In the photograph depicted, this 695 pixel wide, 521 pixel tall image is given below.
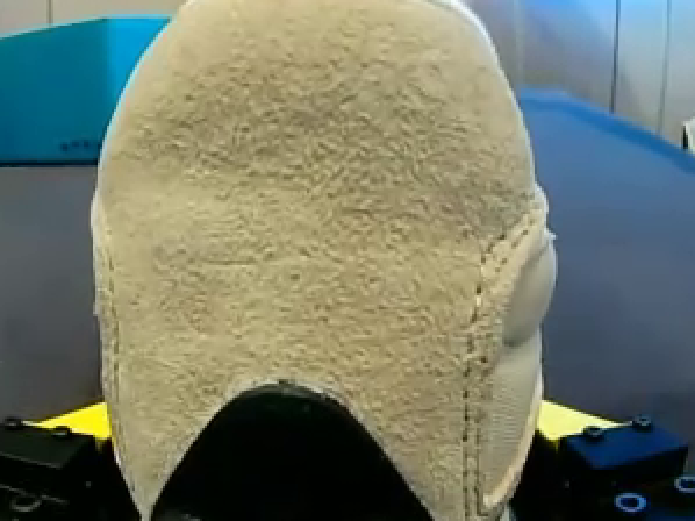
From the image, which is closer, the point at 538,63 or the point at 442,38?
the point at 442,38

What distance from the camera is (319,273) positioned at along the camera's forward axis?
2.44 inches

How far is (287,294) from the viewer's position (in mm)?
62

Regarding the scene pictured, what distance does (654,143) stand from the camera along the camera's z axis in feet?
1.738

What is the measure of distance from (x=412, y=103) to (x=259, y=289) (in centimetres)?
3.1

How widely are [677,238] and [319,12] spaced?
1.029 feet

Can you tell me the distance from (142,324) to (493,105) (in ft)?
0.189

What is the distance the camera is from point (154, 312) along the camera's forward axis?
0.211 ft

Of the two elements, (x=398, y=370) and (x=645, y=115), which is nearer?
(x=398, y=370)

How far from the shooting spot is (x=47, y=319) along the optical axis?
0.193 metres

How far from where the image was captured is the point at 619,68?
1.881 metres

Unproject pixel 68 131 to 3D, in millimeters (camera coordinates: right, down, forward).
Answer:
(-274, -121, 415)

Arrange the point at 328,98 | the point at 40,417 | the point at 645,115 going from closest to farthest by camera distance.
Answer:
the point at 328,98 < the point at 40,417 < the point at 645,115

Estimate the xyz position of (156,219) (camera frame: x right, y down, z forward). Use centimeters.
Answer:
(-2.6, -0.5, 6.4)

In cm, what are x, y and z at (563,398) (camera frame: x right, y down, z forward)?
(7.5, 5.0, 15.6)

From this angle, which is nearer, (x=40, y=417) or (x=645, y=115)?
(x=40, y=417)

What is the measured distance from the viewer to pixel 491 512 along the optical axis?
6.8 centimetres

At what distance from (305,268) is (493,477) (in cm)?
4.3

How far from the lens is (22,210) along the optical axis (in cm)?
31.4

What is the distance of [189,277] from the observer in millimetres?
63

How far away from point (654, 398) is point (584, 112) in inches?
27.15

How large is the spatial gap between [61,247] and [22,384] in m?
0.130

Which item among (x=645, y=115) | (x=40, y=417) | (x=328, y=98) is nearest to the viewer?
(x=328, y=98)
